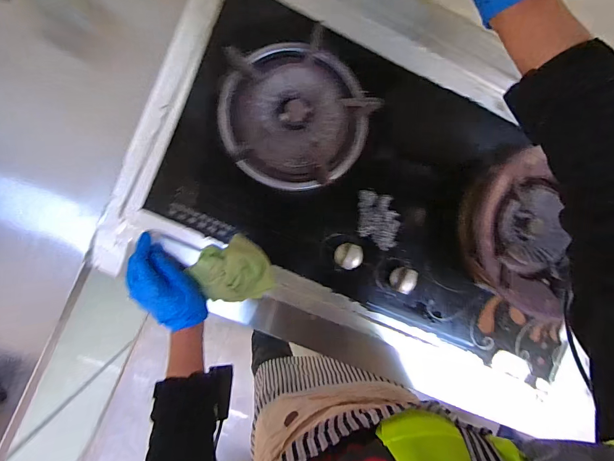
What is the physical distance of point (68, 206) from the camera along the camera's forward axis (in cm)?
76.1

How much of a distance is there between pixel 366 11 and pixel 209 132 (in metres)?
0.30

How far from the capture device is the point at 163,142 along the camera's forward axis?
18.33 inches

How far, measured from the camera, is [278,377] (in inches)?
31.54

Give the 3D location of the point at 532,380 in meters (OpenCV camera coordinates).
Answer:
(0.360, 0.238, 0.542)

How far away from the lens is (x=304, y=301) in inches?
19.94

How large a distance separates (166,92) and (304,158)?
8.35 inches

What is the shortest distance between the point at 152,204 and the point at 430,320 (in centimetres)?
45.0

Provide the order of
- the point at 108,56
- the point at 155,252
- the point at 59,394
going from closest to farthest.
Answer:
the point at 155,252 < the point at 108,56 < the point at 59,394

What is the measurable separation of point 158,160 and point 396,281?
38.3 cm

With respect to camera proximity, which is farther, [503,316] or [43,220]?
[43,220]

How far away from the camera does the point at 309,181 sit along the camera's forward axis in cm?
48.8

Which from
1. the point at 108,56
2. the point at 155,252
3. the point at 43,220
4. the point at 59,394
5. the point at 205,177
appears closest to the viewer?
the point at 155,252

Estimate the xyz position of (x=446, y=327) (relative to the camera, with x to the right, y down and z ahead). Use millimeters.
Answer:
(217, 150, 527)

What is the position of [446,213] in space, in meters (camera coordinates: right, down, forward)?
(0.226, -0.028, 0.547)

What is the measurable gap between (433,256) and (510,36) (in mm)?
313

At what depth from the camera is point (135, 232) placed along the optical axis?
468 millimetres

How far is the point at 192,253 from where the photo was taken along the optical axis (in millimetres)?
477

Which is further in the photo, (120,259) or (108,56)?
(108,56)

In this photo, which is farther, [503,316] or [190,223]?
[503,316]

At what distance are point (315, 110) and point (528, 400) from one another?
0.57 m

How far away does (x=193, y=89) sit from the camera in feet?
1.55

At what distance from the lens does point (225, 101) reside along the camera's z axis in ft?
1.53
